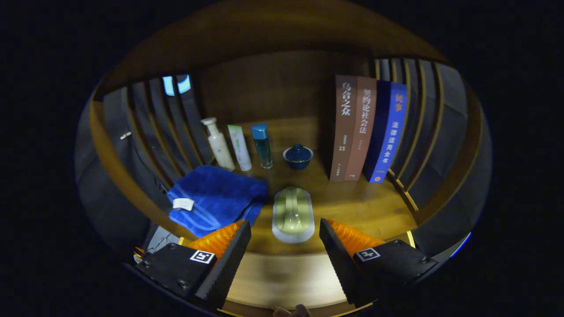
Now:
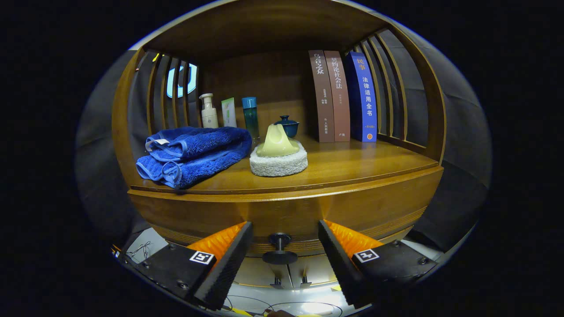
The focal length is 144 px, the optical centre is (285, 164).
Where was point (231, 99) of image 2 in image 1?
[238, 128]
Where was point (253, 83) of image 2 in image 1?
[261, 96]
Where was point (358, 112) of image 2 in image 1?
[374, 157]
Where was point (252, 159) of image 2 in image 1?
[273, 228]
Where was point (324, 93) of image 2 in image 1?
[343, 140]
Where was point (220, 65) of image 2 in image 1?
[217, 70]
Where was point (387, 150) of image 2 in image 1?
[383, 207]
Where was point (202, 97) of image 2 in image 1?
[205, 123]
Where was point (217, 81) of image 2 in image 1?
[217, 92]
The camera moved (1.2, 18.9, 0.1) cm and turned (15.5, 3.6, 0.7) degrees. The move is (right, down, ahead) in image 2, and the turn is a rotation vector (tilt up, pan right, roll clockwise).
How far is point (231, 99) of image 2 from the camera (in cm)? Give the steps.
Same point in image 1: (238, 128)
Lens distortion: too large to triangulate
Depth ~ 33.5 cm
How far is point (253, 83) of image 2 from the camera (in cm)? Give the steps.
Same point in image 1: (261, 96)
Lens distortion: too large to triangulate
Depth ~ 39.8 cm
